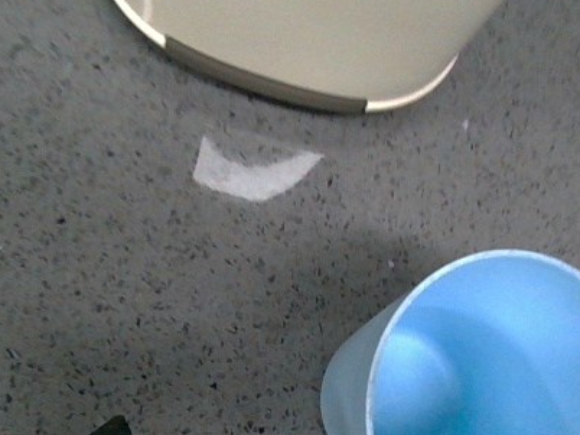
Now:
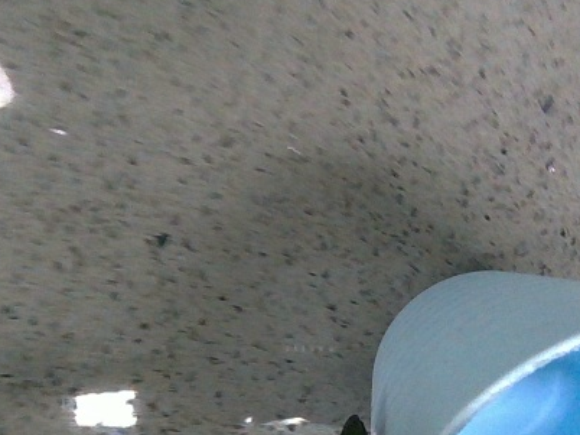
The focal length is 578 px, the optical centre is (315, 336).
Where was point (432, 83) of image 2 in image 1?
out of view
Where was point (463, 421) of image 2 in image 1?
moved
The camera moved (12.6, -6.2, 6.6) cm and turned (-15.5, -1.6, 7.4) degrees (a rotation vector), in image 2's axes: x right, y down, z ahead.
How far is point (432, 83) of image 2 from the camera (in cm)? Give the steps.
In image 1: out of view, so can't triangulate
Estimated depth ≈ 16.2 cm
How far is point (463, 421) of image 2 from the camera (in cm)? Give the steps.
In image 1: it moved, so can't triangulate
Estimated depth ≈ 7.1 cm
